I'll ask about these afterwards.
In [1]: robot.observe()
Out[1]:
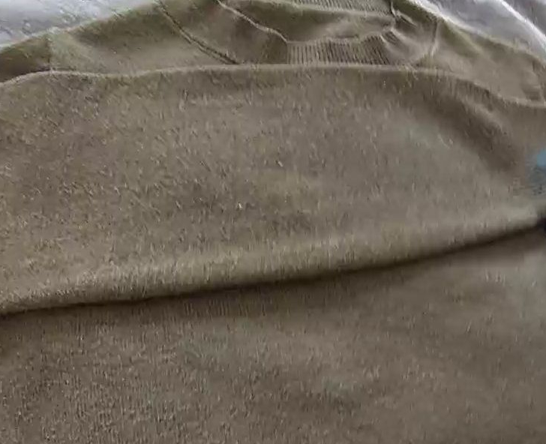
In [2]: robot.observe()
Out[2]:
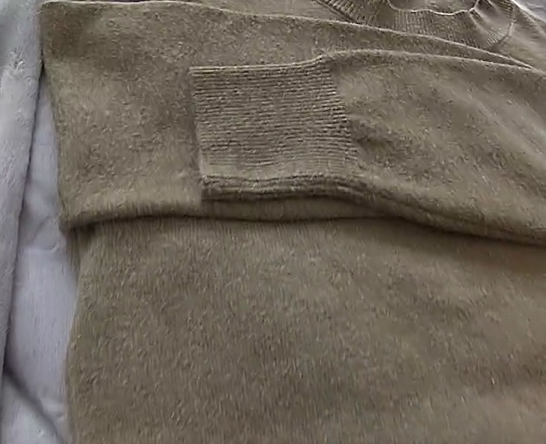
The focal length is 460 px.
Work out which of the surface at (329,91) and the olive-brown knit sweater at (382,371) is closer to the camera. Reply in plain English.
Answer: When the surface at (329,91) and the olive-brown knit sweater at (382,371) are compared by distance to the camera, the closer is the olive-brown knit sweater at (382,371).
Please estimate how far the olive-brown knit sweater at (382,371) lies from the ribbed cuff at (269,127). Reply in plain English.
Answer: The olive-brown knit sweater at (382,371) and the ribbed cuff at (269,127) sit about 12.6 centimetres from each other.
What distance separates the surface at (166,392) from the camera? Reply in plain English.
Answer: The distance between the lens and the surface at (166,392) is 17.0 centimetres.
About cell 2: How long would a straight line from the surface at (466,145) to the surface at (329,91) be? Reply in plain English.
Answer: The Euclidean distance from the surface at (466,145) to the surface at (329,91) measures 8.2 centimetres.
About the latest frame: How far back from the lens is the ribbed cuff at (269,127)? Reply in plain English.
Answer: The ribbed cuff at (269,127) sits 23.0 centimetres from the camera.
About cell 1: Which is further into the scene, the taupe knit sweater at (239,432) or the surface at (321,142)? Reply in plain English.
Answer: Comparing the surface at (321,142) and the taupe knit sweater at (239,432), the more distant object is the surface at (321,142).
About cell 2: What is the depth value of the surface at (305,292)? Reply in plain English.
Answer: The range from the camera to the surface at (305,292) is 19.5 centimetres.
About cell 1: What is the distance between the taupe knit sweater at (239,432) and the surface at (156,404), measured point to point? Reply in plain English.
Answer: The distance of the taupe knit sweater at (239,432) from the surface at (156,404) is about 3.4 centimetres.
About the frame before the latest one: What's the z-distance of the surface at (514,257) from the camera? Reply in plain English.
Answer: Along the camera's viewing axis, the surface at (514,257) is 22.7 centimetres out.
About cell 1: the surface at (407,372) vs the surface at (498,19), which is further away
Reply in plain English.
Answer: Looking at the surface at (407,372) and the surface at (498,19), the one further back is the surface at (498,19).
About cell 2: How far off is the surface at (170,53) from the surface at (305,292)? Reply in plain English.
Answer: In the real scene, the surface at (305,292) and the surface at (170,53) are separated by 14.9 centimetres, point to point.
